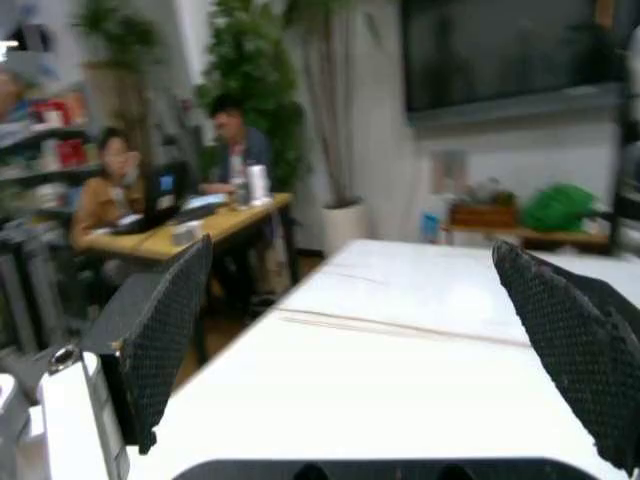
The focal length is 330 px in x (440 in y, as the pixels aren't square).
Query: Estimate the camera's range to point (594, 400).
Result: Somewhere near 8 centimeters.
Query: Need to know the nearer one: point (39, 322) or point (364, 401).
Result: Point (364, 401) is the nearer one.
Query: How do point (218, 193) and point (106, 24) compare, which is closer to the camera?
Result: That would be point (218, 193).
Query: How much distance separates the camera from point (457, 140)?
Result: Approximately 225 centimeters.
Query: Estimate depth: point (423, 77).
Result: That's 220 centimeters.
